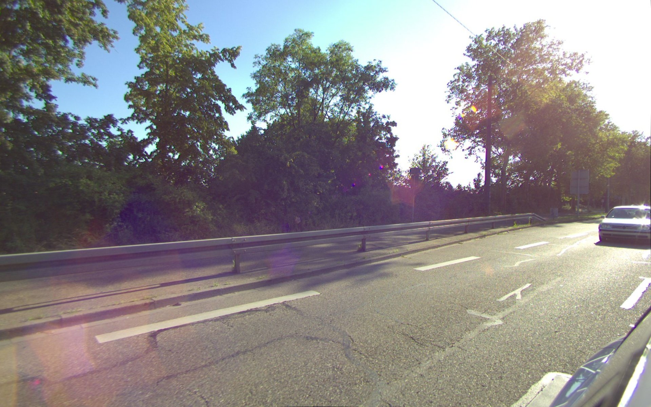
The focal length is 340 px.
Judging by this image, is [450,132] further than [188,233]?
Yes

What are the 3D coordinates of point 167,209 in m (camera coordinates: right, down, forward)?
(-4.18, 0.27, 9.15)

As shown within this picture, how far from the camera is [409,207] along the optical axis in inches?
715

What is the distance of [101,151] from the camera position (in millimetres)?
11031

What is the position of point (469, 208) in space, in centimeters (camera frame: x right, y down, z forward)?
(1069, 58, 2433)

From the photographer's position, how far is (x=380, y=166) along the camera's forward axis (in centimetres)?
2127

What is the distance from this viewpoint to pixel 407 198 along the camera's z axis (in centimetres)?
1846

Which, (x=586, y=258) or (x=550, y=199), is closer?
(x=586, y=258)

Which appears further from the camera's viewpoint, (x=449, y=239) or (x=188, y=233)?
(x=449, y=239)

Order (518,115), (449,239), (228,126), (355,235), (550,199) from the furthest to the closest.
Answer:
(550,199), (518,115), (228,126), (449,239), (355,235)

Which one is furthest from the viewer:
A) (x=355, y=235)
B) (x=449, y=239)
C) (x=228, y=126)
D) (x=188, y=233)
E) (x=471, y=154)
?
(x=471, y=154)

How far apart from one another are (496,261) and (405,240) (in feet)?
10.9

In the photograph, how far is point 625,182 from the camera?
7105 cm

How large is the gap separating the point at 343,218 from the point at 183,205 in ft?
22.2

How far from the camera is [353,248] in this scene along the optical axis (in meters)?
9.25

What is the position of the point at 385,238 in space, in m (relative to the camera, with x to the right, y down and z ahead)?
(2.19, 1.29, 11.47)

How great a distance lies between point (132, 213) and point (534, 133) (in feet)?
102

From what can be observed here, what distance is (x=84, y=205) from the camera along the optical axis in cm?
803

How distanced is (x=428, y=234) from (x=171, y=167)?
1163 centimetres

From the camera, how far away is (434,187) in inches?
763

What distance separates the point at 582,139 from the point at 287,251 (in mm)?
43604

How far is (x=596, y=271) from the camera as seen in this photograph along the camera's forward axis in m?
7.21

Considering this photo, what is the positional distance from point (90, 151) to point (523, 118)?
3090 cm
